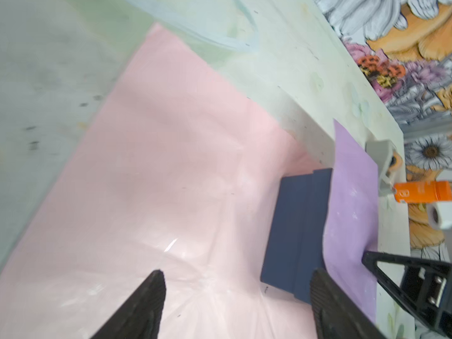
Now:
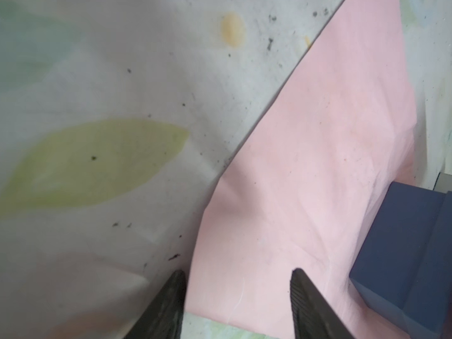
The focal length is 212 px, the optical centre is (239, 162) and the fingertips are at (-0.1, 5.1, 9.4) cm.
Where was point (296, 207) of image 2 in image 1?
[132, 247]
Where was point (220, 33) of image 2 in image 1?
out of view
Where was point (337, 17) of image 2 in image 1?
[114, 94]
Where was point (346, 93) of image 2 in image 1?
[158, 139]
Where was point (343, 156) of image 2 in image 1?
[181, 186]
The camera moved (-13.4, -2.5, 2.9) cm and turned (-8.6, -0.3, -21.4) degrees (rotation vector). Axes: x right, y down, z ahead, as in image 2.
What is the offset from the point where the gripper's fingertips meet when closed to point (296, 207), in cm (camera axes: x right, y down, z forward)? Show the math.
Match in image 1: (132, 247)
Lens distortion: small
With the camera's turn undone = (132, 247) rotated by (8.6, 0.3, 21.4) degrees = (120, 170)
Parallax in x = 120 - 296 = -176 px
Pixels from centre = 120 - 239 = -119 px
Depth = (focal length × move right - pixels from centre × move ahead) / parallax = (212 × (-13.4) - (-119) × 2.9) / (-176) = (-2840.8 - (-345.1)) / (-176) = -2495.7 / (-176) = 14.2 cm
Right of the camera ≈ 3.9 cm
Down from the camera ≈ 2.8 cm
From the fingertips = (right, down, depth) - fingertips = (3.9, 2.8, 14.2) - (-0.1, 5.1, 9.4) = (4.0, -2.3, 4.8) cm
Between the fingers? no
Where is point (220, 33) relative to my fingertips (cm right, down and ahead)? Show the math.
Match in image 1: out of view, so can't triangulate
Depth ≈ 8.8 cm
Right of the camera ≈ -0.8 cm
Down from the camera ≈ -5.0 cm
From the fingertips = (right, down, depth) - fingertips = (-0.8, -5.0, 8.8) - (-0.1, 5.1, 9.4) = (-0.7, -10.1, -0.6) cm
Between the fingers? no
